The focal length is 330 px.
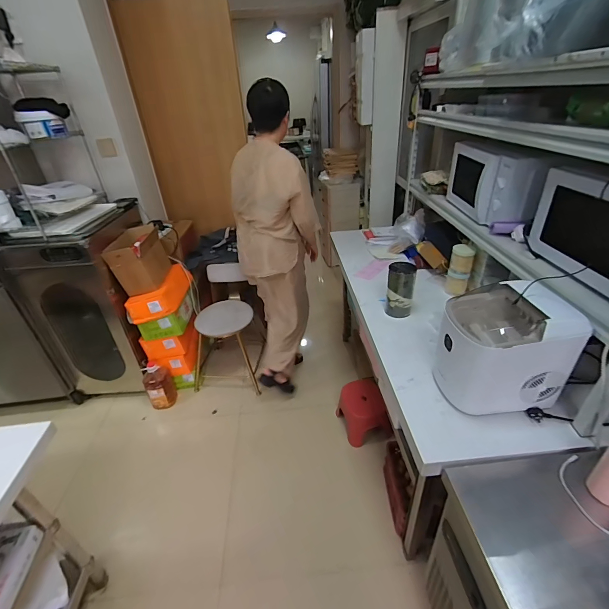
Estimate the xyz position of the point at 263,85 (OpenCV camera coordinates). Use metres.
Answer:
(-0.191, -1.021, 1.551)

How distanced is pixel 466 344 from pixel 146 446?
2267 millimetres

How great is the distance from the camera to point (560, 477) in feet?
2.436

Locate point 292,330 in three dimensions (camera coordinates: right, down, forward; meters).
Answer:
(-0.072, 0.158, 2.014)

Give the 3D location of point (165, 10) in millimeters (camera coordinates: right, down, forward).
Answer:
(-815, -1724, 1948)

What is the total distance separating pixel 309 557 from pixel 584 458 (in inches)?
43.56

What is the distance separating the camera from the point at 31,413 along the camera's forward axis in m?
2.057

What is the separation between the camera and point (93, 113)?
1915 mm

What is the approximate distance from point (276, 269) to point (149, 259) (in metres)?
0.710

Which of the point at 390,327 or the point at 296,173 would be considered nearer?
the point at 390,327

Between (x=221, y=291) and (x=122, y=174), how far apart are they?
0.948 m

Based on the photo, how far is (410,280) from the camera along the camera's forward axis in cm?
123.5

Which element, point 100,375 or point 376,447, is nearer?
point 376,447

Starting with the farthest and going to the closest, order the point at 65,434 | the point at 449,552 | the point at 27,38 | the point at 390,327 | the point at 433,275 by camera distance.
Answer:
the point at 65,434, the point at 27,38, the point at 433,275, the point at 390,327, the point at 449,552

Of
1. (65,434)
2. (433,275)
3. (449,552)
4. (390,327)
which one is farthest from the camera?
(65,434)

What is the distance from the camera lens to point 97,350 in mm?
2181

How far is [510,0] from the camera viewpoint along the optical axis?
1.128m

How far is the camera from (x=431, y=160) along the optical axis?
2.289m

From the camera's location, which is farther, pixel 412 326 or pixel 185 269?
pixel 185 269

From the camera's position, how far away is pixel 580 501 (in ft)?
2.311

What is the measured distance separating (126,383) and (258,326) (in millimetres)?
962

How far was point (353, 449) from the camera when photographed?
1723mm

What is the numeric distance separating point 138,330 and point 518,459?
187.3 centimetres
